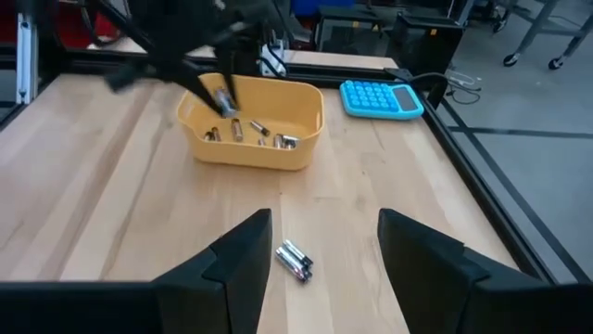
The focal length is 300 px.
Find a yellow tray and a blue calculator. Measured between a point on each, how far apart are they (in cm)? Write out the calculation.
Yellow tray: pixel (283, 103), depth ≈ 52.1 cm
Blue calculator: pixel (375, 100), depth ≈ 60.7 cm
Difference in the image plane ≈ 18.5 cm
Depth difference = 60.7 - 52.1 = 8.6 cm
Total distance = √(difference in the image plane² + depth difference²) = √(18.5² + 8.6²) = 20.4 cm
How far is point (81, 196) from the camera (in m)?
0.39
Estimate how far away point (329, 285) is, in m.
0.34
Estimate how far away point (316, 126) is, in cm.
49.0
